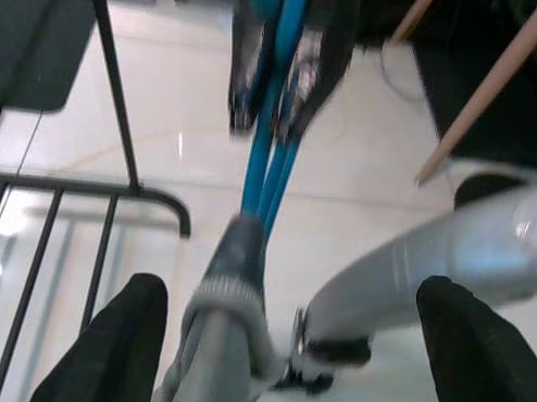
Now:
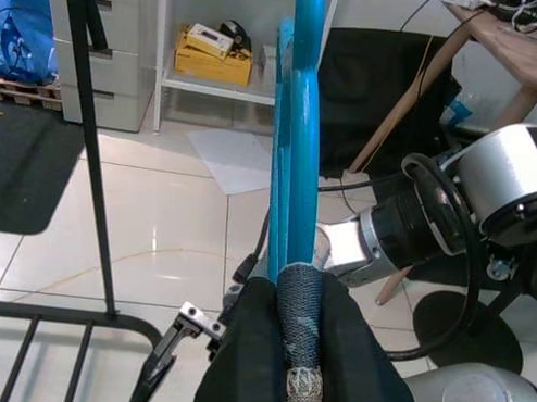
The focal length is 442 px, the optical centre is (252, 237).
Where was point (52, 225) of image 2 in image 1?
[70, 104]
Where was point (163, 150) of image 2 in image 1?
[183, 23]
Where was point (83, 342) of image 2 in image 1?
[108, 214]
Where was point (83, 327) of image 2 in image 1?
[107, 200]
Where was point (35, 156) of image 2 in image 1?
[45, 32]
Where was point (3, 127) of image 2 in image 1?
[8, 0]
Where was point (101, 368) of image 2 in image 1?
[129, 246]
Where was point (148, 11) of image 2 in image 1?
out of view
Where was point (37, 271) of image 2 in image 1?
[58, 149]
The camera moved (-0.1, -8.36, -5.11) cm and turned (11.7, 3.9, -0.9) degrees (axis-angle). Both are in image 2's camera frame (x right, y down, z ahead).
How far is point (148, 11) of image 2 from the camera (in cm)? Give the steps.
Match in image 1: out of view, so can't triangulate
Depth ~ 132.2 cm
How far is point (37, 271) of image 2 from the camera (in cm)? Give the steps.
Match in image 1: (58, 149)
Lens distortion: small
Corrected for the turn = (58, 149) rotated by (-11.7, -3.9, 0.9) degrees = (26, 236)
Parallax in y = 236 - 271 = -35 px
Pixels from centre = 236 - 237 = -1 px
Depth = (focal length * move down - pixels from centre * move ahead) / parallax = (442 * (-8.36) - (-1) * (-5.11)) / (-35) = (-3695.12 - 5.11) / (-35) = -3700.23 / (-35) = 105.7 cm
